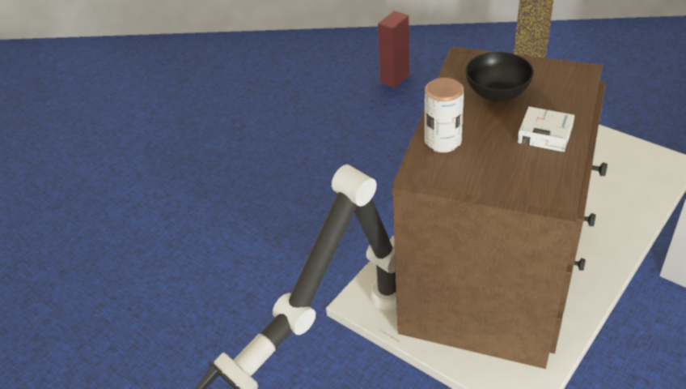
(1) Compute the depth of the point at (x=69, y=186) in camera coordinates.
(a) 3.09 m (b) 1.70 m
Solution: (a)
(2) Nearer to camera: the point at (x=382, y=202), or the can at (x=443, y=114)?
(a) the point at (x=382, y=202) (b) the can at (x=443, y=114)
Solution: (b)
(3) What's the camera depth reading for the box at (x=546, y=129)?
(a) 0.65 m (b) 1.33 m (c) 1.90 m (d) 0.93 m
Solution: (b)
(4) Say how much deeper the point at (x=456, y=42) sits than the bowl at (x=499, y=75).
(a) 1.03 m (b) 2.17 m (c) 4.58 m (d) 9.65 m
Solution: (b)
(5) How far is the point at (x=223, y=333) from where the picture was taken?
(a) 2.50 m (b) 3.71 m
Solution: (a)
(6) Guess how far the point at (x=446, y=79) is from the lens.
(a) 0.89 m (b) 1.30 m (c) 0.61 m
Solution: (b)
